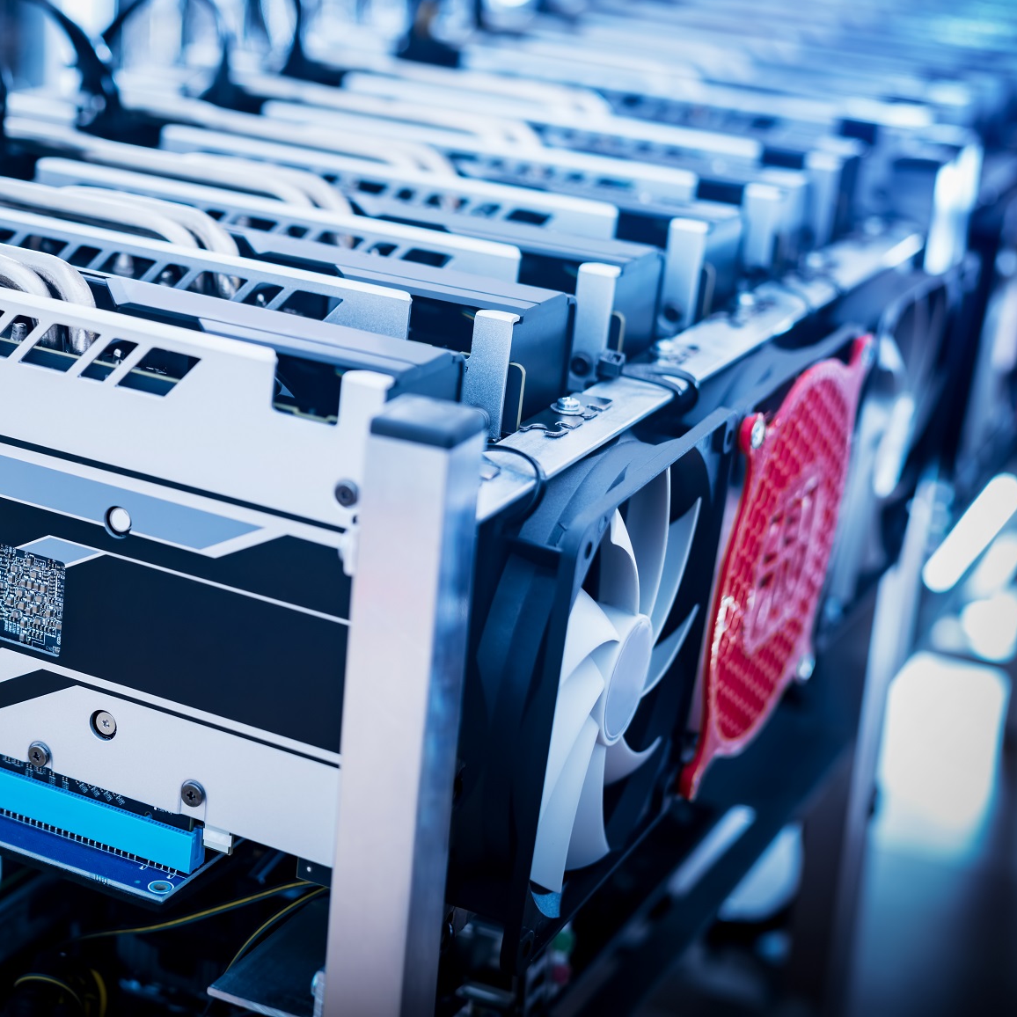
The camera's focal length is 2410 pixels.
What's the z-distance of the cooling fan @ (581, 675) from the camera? Roughly 0.565 metres.
